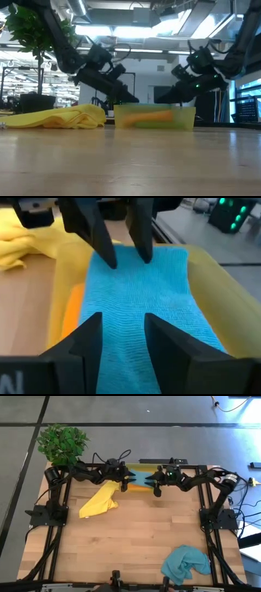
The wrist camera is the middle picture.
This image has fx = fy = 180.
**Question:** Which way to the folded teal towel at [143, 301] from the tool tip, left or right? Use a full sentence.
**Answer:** In this image, the folded teal towel at [143, 301] sits on the gripper's right.

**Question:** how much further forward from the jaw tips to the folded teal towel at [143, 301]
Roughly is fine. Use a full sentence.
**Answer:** The axial distance from the jaws to the folded teal towel at [143, 301] is 4 cm.

